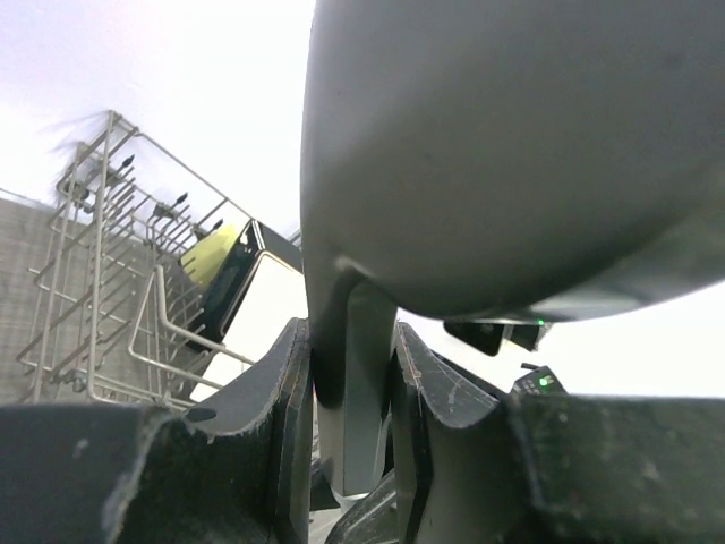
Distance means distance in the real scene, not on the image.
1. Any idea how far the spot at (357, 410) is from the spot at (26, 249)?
Around 60.8 centimetres.
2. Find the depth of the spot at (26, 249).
Around 55.8 centimetres.
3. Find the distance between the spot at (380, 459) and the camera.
Around 15.7 centimetres.
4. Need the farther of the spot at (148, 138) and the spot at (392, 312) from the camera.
The spot at (148, 138).
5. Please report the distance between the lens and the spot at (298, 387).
Around 9.4 centimetres.
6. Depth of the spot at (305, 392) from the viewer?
Around 10.4 centimetres.
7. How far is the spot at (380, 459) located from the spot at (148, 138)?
Around 67.1 centimetres.
